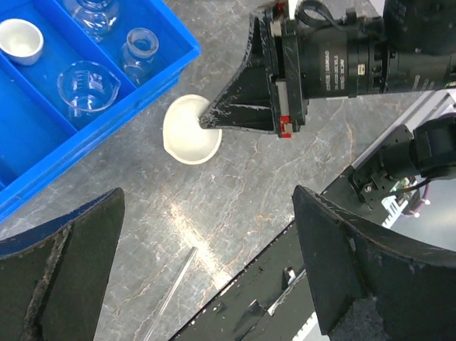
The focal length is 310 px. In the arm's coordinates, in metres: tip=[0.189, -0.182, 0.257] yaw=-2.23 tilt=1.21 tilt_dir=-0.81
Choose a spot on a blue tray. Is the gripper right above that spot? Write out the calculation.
Blue tray: at (18, 139)
Spot straight below the gripper: (137, 228)
Offset right in the image ~ -0.139 m
Offset up in the image ~ 0.093 m
Image right, in the arm's axes = (cos(yaw), sin(yaw)) = (cos(-2.23), sin(-2.23)) = (-0.612, -0.790)
Image up, in the arm's axes = (-sin(yaw), cos(yaw)) = (0.790, -0.612)
Move = offset right * image right + offset up * image up = -0.139 * (-0.612, -0.790) + 0.093 * (0.790, -0.612) = (0.159, 0.053) m
Target = tip + move = (0.189, -0.182) + (0.159, 0.053) = (0.348, -0.129) m
Distance to move = sqrt(0.159**2 + 0.053**2) = 0.168 m
Lined up (within 0.02 m)? 0.168 >= 0.02, so no
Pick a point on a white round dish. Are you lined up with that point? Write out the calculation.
White round dish: at (193, 145)
Spot straight below the gripper: (137, 228)
Offset right in the image ~ 0.033 m
Offset up in the image ~ 0.072 m
Image right, in the arm's axes = (cos(yaw), sin(yaw)) = (cos(-2.23), sin(-2.23)) = (-0.612, -0.790)
Image up, in the arm's axes = (-sin(yaw), cos(yaw)) = (0.790, -0.612)
Move = offset right * image right + offset up * image up = 0.033 * (-0.612, -0.790) + 0.072 * (0.790, -0.612) = (0.037, -0.070) m
Target = tip + move = (0.189, -0.182) + (0.037, -0.070) = (0.226, -0.252) m
Distance to move = sqrt(0.037**2 + (-0.070)**2) = 0.079 m
Lined up (within 0.02 m)? 0.079 >= 0.02, so no
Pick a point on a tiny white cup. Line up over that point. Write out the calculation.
Tiny white cup: at (18, 38)
Spot straight below the gripper: (137, 228)
Offset right in the image ~ -0.152 m
Offset up in the image ~ 0.202 m
Image right, in the arm's axes = (cos(yaw), sin(yaw)) = (cos(-2.23), sin(-2.23)) = (-0.612, -0.790)
Image up, in the arm's axes = (-sin(yaw), cos(yaw)) = (0.790, -0.612)
Move = offset right * image right + offset up * image up = -0.152 * (-0.612, -0.790) + 0.202 * (0.790, -0.612) = (0.253, -0.004) m
Target = tip + move = (0.189, -0.182) + (0.253, -0.004) = (0.442, -0.186) m
Distance to move = sqrt(0.253**2 + (-0.004)**2) = 0.253 m
Lined up already (within 0.02 m)? 0.253 >= 0.02, so no
